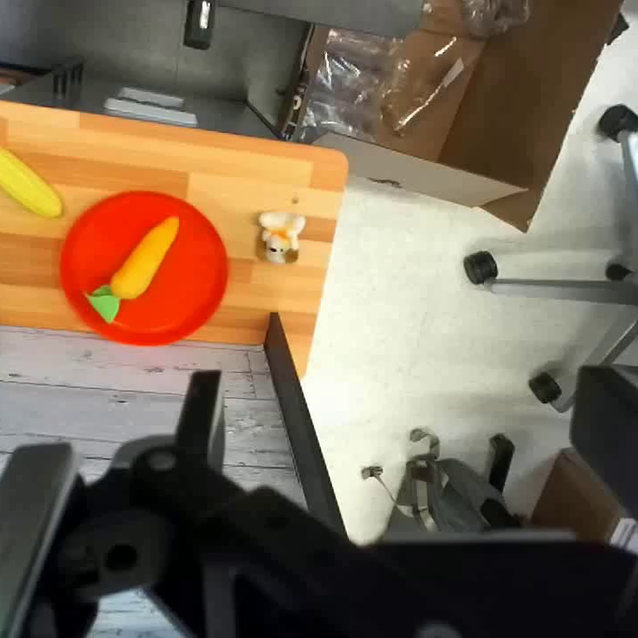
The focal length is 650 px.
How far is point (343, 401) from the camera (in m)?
1.470
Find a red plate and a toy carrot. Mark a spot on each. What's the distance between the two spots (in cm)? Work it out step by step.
Red plate: at (195, 293), depth ≈ 74.2 cm
Toy carrot: at (147, 260), depth ≈ 68.3 cm
Offset in the image plane ≈ 5.2 cm
Depth offset = 74.2 − 68.3 = 5.9 cm
Total distance = √(offset in the image plane² + depth offset²) = √(5.2² + 5.9²) = 7.9 cm
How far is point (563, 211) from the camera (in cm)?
135.9
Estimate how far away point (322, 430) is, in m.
1.494
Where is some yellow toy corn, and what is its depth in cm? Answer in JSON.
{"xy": [21, 182], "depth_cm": 64.8}
